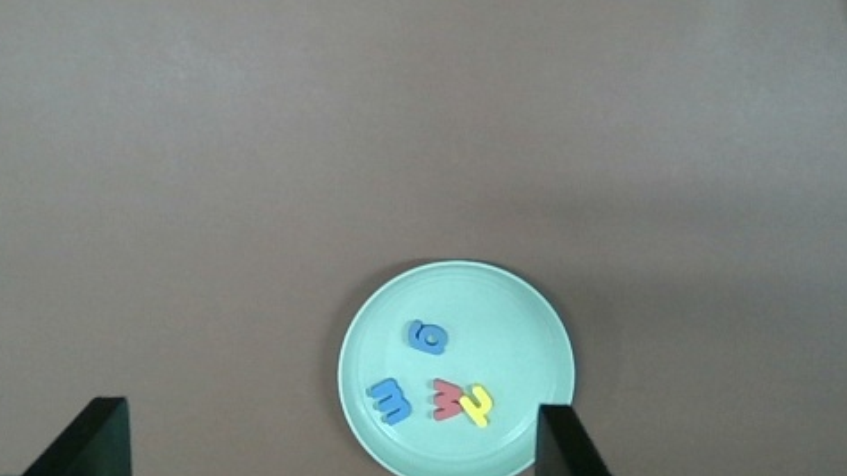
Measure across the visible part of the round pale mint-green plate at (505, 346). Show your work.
True size ~ 19.9 cm
Opposite edges: (392, 472), (514, 275)
Size in the image = sqrt((514 - 392)**2 + (472 - 275)**2) = 232 px
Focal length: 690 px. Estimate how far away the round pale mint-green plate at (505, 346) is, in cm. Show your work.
Distance = focal length * true size / size in the image = 690 * 19.9 / 232 = 59.2 cm
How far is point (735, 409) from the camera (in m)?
0.610
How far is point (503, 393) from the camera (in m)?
0.604
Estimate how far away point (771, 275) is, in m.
0.603
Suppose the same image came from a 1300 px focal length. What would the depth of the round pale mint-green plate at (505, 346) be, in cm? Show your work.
Distance = focal length * true size / size in the image = 1300 * 19.9 / 232 = 111.5 cm
